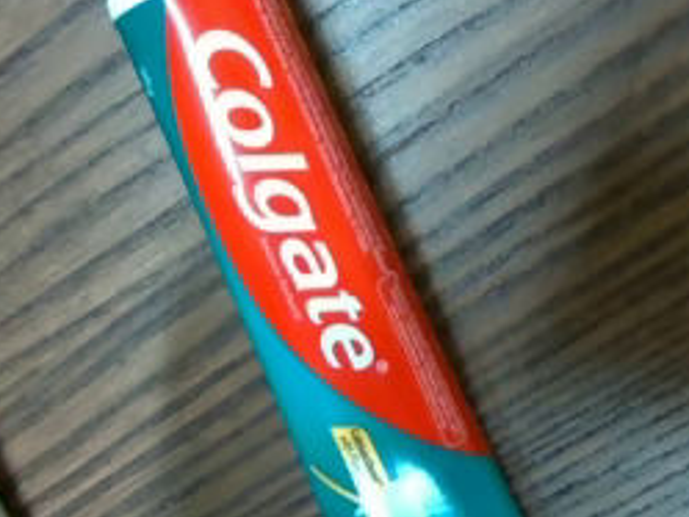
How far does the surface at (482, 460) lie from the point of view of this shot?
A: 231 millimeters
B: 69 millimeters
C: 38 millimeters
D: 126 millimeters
D
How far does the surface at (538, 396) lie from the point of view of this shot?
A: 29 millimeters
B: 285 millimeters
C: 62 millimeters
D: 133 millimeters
D
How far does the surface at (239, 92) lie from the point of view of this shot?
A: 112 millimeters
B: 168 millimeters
A
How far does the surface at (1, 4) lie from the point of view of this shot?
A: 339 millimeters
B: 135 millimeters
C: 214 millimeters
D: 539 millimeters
B
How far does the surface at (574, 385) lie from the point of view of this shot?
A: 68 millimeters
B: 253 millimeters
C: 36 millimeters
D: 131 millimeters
D
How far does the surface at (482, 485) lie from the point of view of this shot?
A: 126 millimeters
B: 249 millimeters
A
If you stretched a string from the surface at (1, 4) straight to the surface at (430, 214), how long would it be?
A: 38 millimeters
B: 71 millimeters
B
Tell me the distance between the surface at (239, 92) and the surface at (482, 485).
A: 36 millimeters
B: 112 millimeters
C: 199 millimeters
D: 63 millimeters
D
